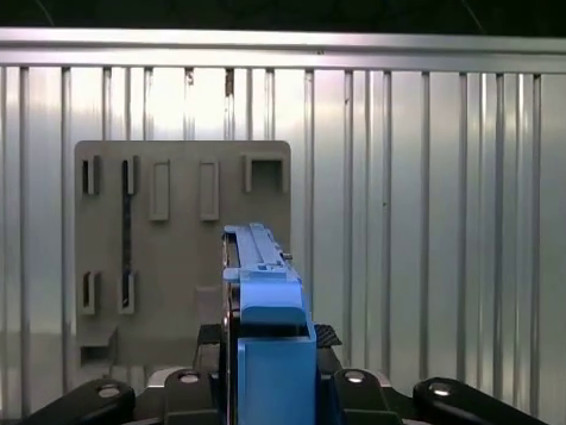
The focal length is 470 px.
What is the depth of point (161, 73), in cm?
46.3
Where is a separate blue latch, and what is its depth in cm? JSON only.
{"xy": [276, 341], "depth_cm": 12.4}
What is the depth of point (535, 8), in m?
1.366
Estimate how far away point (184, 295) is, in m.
0.456
